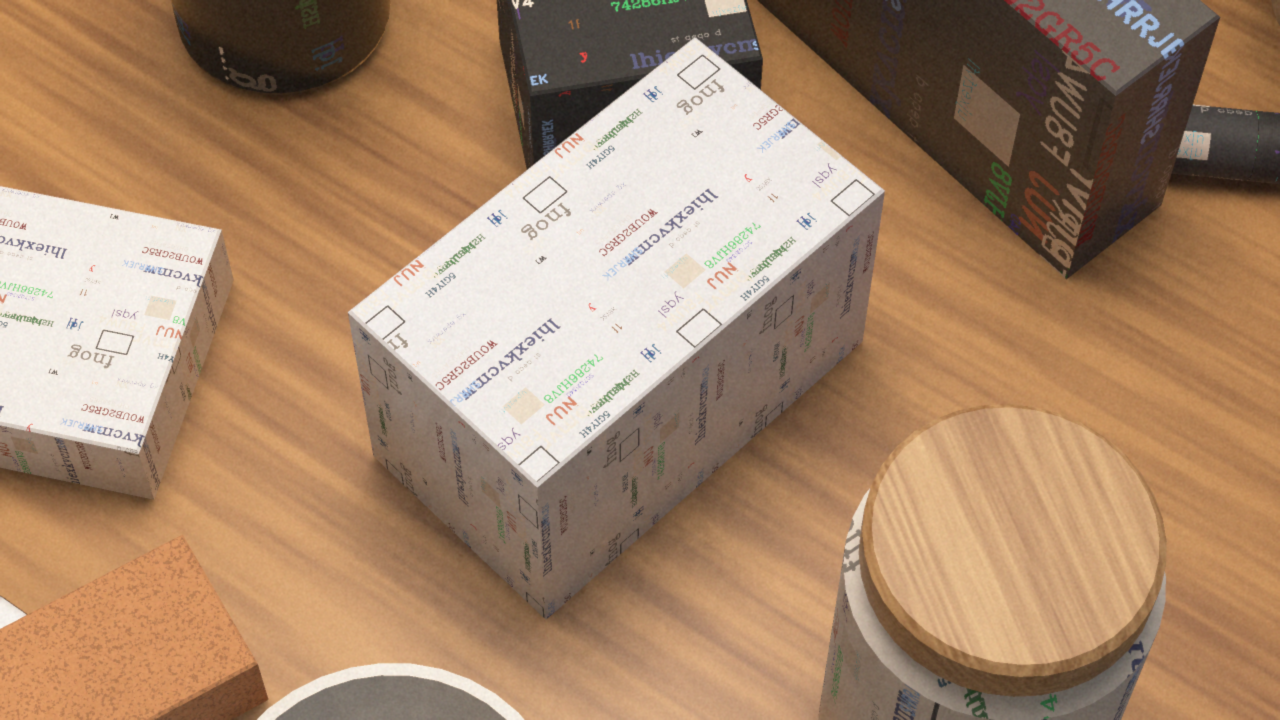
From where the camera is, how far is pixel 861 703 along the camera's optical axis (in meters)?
0.623

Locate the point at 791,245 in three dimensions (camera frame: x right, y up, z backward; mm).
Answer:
(39, 30, -681)

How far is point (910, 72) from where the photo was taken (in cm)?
77.0

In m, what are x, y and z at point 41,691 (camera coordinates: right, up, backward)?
(-0.154, -0.085, -0.675)

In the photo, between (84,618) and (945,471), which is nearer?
(945,471)

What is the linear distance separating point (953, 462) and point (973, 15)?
0.174 m

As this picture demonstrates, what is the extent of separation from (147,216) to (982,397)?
9.57 inches

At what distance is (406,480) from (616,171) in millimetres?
108

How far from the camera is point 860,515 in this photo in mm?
611

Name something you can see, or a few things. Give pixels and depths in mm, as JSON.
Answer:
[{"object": "box", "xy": [617, 323], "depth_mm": 669}]

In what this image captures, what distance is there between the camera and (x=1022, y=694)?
58.2 cm

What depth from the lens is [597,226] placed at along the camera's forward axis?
26.92 inches

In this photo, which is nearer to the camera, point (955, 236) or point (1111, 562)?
point (1111, 562)

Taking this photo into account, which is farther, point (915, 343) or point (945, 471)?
point (915, 343)

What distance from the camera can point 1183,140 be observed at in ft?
2.531

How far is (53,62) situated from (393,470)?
18.2cm

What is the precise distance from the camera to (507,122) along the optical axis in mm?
797

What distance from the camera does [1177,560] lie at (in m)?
0.723
